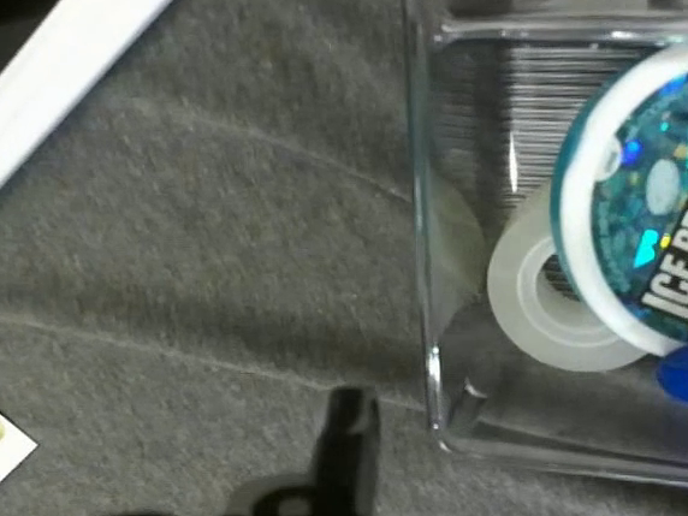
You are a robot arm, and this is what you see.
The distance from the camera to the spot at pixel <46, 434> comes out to 15 in.
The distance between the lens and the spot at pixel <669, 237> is 9 in.
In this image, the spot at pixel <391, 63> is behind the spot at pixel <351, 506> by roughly 6 in.
